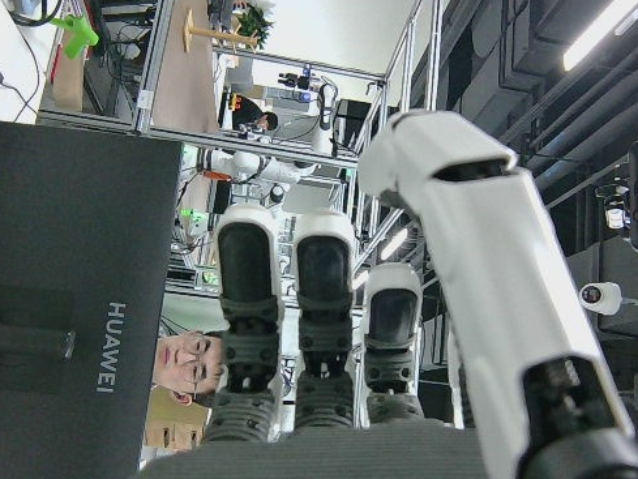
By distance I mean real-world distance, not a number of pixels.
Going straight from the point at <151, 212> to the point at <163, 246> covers 4.6 cm.
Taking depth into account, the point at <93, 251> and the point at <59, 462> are 25.0 cm apart.
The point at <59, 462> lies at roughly 69.7 cm from the camera.
